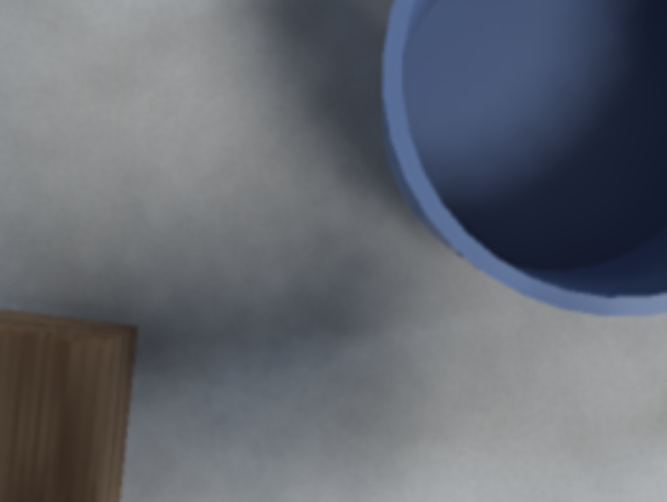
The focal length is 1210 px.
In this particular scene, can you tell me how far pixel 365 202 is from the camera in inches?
10.74

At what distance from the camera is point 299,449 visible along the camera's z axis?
0.28 m

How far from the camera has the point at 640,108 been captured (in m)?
0.27

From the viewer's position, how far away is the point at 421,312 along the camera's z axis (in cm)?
27.3

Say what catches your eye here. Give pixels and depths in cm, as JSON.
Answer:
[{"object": "block", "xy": [34, 495], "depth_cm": 24.7}, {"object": "mug", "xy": [609, 52], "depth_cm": 26.6}]
